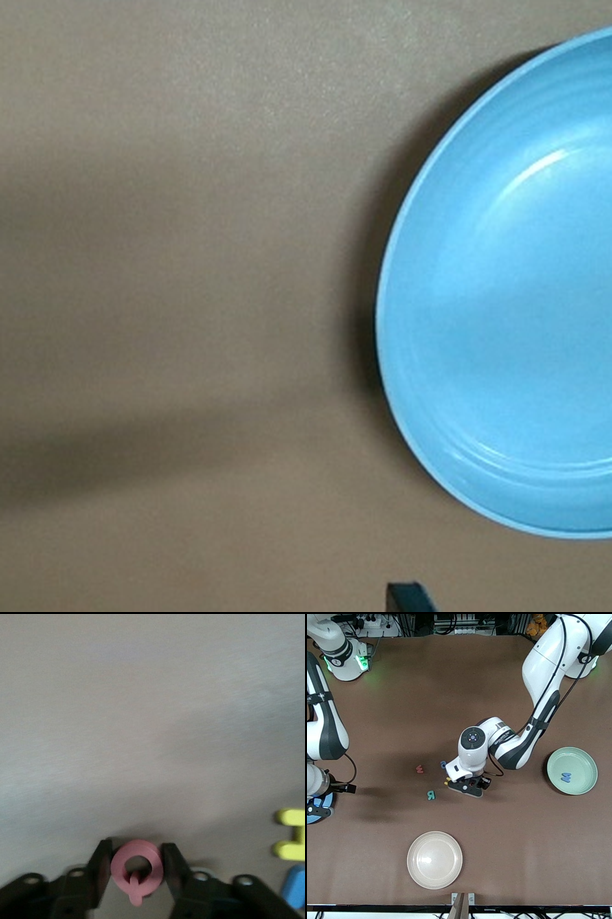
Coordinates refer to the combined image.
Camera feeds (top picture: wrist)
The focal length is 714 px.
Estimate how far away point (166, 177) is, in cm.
26.1
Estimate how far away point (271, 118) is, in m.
0.26
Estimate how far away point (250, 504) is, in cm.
30.0
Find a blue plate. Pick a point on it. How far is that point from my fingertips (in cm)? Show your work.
Where the fingertips would meet: at (178, 594), depth ~ 16.4 cm
Blue plate: at (587, 335), depth ~ 28.8 cm
Forward = object depth - fingertip depth = 28.8 - 16.4 = 12.4 cm
Right of the fingertips ~ 15.8 cm
Down from the fingertips ~ -6.0 cm
Distance = sqrt(forward**2 + right**2 + down**2) = sqrt(12.4**2 + 15.8**2 + (-6.0)**2) = 21.0 cm
